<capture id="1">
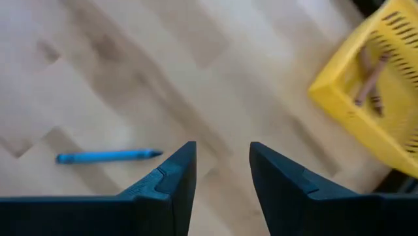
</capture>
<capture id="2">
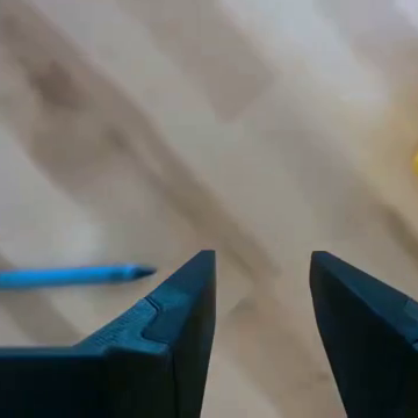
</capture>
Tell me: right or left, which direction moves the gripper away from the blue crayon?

right

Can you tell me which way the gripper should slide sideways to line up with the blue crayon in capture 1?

left

